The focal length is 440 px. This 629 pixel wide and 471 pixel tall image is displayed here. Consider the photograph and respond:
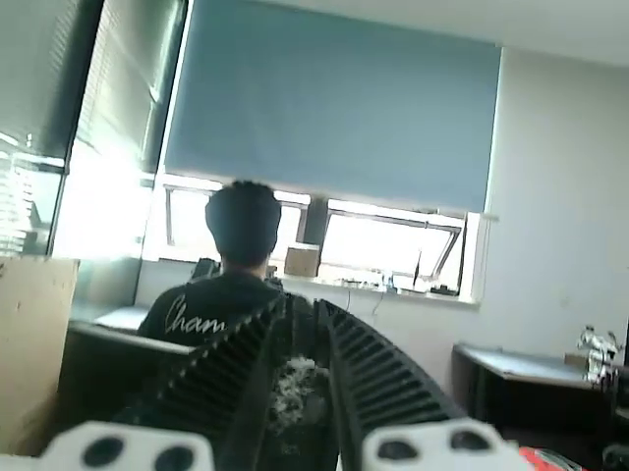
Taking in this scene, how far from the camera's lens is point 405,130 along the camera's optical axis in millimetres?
2467

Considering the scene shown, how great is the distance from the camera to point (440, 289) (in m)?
2.552

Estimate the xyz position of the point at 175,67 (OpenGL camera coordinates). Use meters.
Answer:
(-0.808, 0.942, -2.482)

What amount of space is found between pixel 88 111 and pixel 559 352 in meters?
2.655

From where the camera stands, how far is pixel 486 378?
7.252 feet

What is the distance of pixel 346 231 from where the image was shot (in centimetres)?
253.3

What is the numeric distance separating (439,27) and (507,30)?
1.186 feet

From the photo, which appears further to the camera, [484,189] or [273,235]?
[484,189]

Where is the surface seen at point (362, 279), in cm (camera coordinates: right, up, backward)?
(23.9, -24.8, -252.8)

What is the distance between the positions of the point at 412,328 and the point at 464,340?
0.305m

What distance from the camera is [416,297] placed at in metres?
2.521

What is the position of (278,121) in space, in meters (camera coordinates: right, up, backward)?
(-0.230, 0.634, -2.446)

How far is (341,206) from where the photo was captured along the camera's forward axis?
2480 millimetres

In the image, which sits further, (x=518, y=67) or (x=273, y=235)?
(x=518, y=67)

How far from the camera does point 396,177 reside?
8.102ft

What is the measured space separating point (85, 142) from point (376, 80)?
1518 mm

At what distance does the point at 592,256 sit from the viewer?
101.26 inches

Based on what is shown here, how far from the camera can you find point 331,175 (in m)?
2.456

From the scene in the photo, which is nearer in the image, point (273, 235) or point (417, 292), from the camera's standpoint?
point (273, 235)

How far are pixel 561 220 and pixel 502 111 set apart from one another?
2.345ft

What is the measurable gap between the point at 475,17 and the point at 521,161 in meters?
0.827
